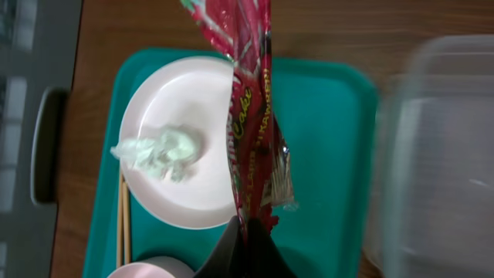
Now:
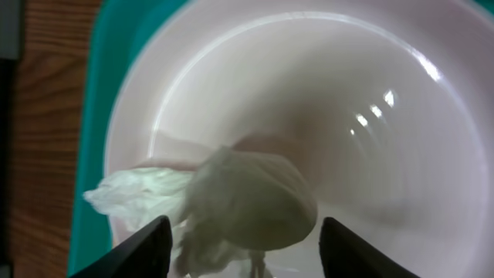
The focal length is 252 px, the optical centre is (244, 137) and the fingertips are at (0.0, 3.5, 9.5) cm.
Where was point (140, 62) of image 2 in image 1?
[137, 91]
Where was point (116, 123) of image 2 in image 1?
[124, 119]
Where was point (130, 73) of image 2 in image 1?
[133, 96]
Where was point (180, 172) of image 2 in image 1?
[152, 141]
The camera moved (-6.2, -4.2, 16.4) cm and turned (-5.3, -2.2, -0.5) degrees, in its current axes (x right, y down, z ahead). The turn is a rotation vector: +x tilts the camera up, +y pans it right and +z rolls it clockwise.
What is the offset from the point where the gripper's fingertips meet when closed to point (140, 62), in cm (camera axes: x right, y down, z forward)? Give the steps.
In image 1: (137, 91)
Lens distortion: small
Corrected for the turn = (137, 91) rotated by (5.3, 2.2, 0.5) degrees = (147, 66)
Shift in x = 147 − 140 = 7 px, too small to triangulate
Depth ≈ 12.6 cm
Right of the camera = (x − centre x) × depth / focal length = (140 − 244) × 12.6 / 252 = -5.2 cm
Down from the camera = (y − centre y) × depth / focal length = (62 − 137) × 12.6 / 252 = -3.8 cm
From the fingertips = (right, down, depth) − fingertips = (-5.2, -3.8, 12.6) − (0.0, 3.5, 9.5) = (-5.2, -7.3, 3.1) cm
Is that point where the fingertips would close? no
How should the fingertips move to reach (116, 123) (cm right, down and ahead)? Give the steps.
In image 1: (124, 119)
Lens distortion: small
Corrected for the turn = (124, 119) rotated by (5.3, 2.2, 0.5) degrees = (135, 95)
Shift in y = 95 − 123 = -28 px
Pixels from centre = 95 − 137 = -42 px
Depth = (focal length × move down − pixels from centre × move ahead) / shift = (252 × (-4.2) − (-42) × 16.4) / (-28) = (-1058.4 − (-688.8)) / (-28) = -369.6 / (-28) = 13.2 cm
Right of the camera = (x − centre x) × depth / focal length = (116 − 244) × 13.2 / 252 = -6.7 cm
Down from the camera = (y − centre y) × depth / focal length = (123 − 137) × 13.2 / 252 = -0.7 cm
From the fingertips = (right, down, depth) − fingertips = (-6.7, -0.7, 13.2) − (0.0, 3.5, 9.5) = (-6.7, -4.2, 3.7) cm
Is that point where the fingertips would close? no
